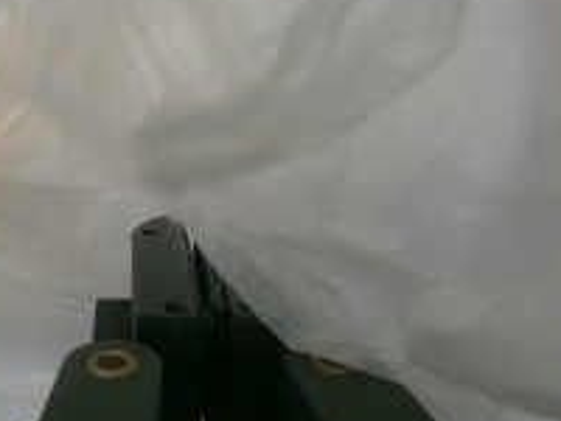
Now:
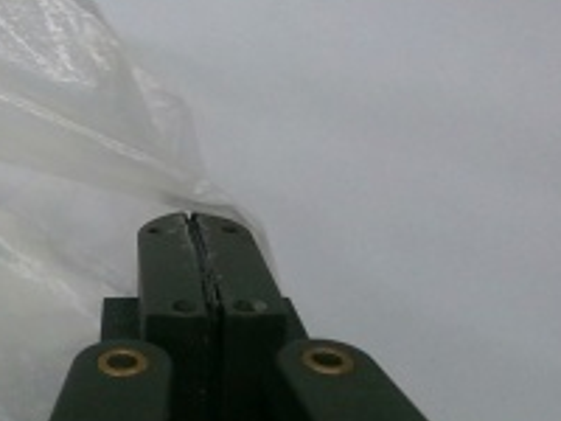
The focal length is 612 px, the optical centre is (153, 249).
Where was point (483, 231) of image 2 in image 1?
out of view
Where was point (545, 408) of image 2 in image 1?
out of view
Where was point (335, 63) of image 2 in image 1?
out of view
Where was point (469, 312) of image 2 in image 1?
out of view
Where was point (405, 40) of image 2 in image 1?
out of view
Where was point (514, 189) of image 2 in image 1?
out of view
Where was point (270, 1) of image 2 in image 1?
out of view
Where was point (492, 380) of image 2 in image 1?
out of view
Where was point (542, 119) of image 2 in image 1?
out of view
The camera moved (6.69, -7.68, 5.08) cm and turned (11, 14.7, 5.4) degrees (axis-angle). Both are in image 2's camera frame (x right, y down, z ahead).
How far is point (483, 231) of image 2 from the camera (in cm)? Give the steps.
In image 1: out of view, so can't triangulate
Depth ≈ 12.0 cm
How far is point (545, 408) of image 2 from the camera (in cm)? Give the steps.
In image 1: out of view, so can't triangulate
Depth ≈ 10.4 cm
